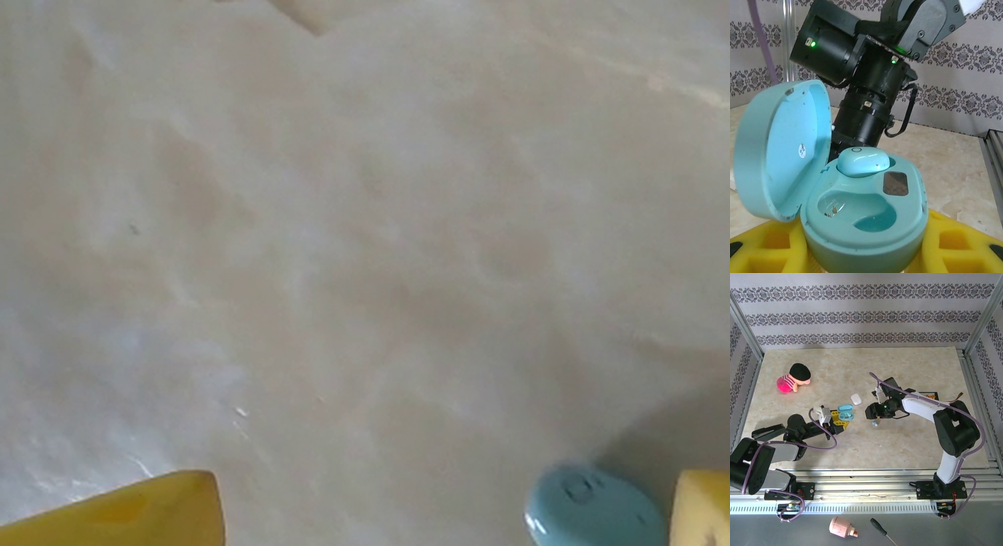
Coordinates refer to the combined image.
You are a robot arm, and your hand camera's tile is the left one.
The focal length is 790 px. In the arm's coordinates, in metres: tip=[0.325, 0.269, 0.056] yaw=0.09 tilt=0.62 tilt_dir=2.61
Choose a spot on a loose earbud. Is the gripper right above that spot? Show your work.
Loose earbud: pixel (600, 537)
Going straight down, the gripper lands at: (581, 400)
Error right in the picture ≈ 0.008 m
Error up in the picture ≈ -0.017 m
Picture right, in the arm's axes = (cos(yaw), sin(yaw)) = (cos(0.09), sin(0.09)) = (0.996, 0.090)
Picture up, in the arm's axes = (-sin(yaw), cos(yaw)) = (-0.090, 0.996)
Move = error right × picture right + error up × picture up = 0.008 × (0.996, 0.090) + (-0.017) × (-0.090, 0.996) = (0.009, -0.016) m
New position = tip + move = (0.325, 0.269) + (0.009, -0.016) = (0.334, 0.253) m
Length of the move = √(0.009² + (-0.016)²) = 0.018 m
Lined up (within 0.02 m)? 0.018 < 0.02, so yes
